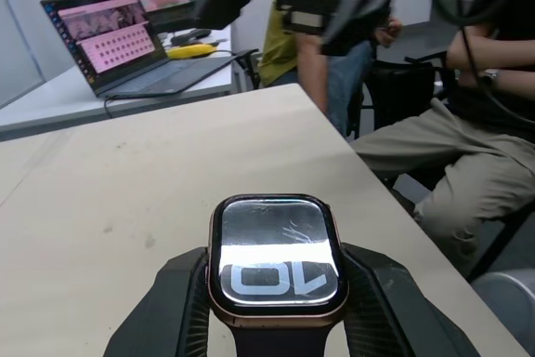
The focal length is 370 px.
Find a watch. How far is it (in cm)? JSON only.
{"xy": [278, 284], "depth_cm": 8.8}
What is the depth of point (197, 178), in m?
0.390
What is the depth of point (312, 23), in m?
0.233
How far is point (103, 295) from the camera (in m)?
0.258
